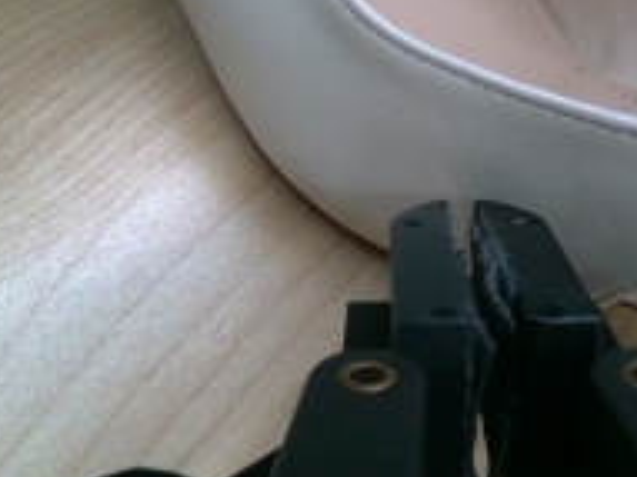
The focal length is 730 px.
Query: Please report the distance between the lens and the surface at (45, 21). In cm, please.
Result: Maybe 13.0 cm.
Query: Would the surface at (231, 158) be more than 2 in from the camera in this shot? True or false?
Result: true
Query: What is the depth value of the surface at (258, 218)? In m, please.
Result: Around 0.128 m.
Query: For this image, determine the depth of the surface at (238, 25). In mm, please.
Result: Looks like 115 mm.
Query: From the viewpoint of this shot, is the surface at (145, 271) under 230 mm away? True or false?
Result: true
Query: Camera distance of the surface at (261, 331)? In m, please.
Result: The surface at (261, 331) sits about 0.120 m away.
